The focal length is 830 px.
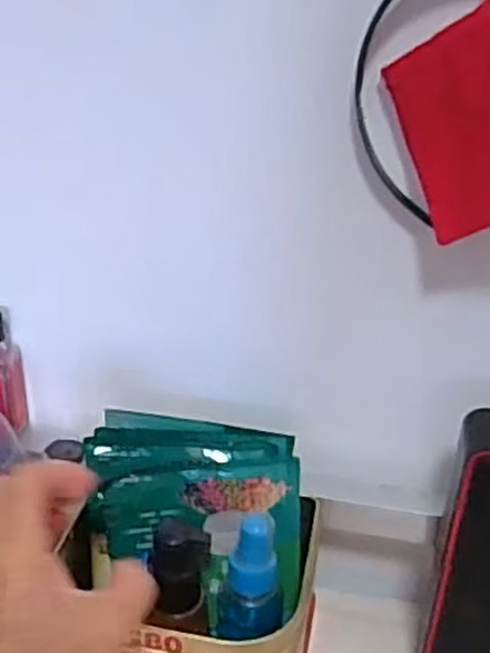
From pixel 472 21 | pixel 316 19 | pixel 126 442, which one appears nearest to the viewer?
pixel 472 21

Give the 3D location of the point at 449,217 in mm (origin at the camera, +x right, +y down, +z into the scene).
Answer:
(102, -53, 427)

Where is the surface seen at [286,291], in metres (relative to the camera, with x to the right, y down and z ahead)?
(0.025, -0.020, 0.500)

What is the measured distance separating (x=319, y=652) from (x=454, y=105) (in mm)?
338

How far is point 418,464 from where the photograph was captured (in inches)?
20.53

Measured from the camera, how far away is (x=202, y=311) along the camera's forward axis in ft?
1.702

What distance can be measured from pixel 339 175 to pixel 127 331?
167 mm

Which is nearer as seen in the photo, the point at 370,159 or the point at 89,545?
the point at 370,159

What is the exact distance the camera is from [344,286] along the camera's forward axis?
488 mm

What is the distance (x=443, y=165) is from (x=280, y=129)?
98 millimetres

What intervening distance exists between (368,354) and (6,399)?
0.770ft

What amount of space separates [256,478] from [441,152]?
0.661 feet

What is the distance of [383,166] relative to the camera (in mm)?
451

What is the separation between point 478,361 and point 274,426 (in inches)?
5.11

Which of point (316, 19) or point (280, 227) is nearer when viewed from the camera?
point (316, 19)

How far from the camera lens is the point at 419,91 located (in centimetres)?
41.7

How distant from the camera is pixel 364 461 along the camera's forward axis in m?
0.525

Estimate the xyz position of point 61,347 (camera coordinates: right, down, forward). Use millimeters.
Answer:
(-121, 14, 543)

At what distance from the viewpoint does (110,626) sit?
1.114ft

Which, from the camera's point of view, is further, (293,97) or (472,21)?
(293,97)

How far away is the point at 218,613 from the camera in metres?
0.484

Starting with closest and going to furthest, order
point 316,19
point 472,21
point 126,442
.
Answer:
point 472,21, point 316,19, point 126,442

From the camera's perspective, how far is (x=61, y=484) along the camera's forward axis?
38.9 cm
